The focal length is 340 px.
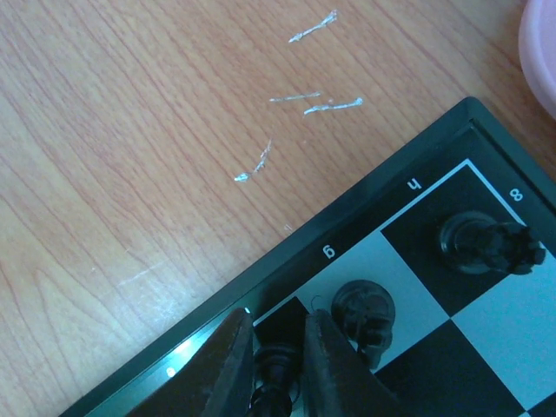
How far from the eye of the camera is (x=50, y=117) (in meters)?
0.135

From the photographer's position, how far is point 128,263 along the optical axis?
129 millimetres

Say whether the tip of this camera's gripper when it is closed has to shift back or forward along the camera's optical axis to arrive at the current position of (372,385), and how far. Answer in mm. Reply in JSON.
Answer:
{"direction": "back", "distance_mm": 37}

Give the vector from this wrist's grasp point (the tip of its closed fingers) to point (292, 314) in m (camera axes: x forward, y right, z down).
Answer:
(0.007, 0.003, -0.002)

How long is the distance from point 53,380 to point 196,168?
0.329 ft

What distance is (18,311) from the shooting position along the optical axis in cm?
13.5

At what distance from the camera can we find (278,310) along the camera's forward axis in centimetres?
10.3

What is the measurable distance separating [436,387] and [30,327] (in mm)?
148

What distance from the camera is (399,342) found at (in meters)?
0.098

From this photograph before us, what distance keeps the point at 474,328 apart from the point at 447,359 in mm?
12

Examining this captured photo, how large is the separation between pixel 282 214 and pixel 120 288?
0.069 meters

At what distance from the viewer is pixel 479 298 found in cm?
9.5

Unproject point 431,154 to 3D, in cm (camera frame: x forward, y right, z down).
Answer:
(9.9, 4.5, -1.6)

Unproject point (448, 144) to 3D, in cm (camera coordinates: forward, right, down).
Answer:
(9.8, 5.0, -1.8)

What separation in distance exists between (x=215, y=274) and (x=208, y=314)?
0.064ft

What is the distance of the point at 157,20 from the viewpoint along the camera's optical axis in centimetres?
13.1

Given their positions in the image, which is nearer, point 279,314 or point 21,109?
point 279,314

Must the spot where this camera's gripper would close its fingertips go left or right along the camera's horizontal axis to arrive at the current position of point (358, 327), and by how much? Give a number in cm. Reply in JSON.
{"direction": "right", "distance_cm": 1.7}

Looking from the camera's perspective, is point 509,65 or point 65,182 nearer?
point 509,65

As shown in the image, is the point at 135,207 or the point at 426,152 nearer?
the point at 426,152

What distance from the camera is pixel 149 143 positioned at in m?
0.129

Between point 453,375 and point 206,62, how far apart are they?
5.19 inches

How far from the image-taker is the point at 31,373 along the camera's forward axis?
0.133m

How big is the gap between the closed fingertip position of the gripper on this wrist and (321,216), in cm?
3.4

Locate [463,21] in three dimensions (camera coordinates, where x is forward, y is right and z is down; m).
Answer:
(0.114, 0.063, -0.064)
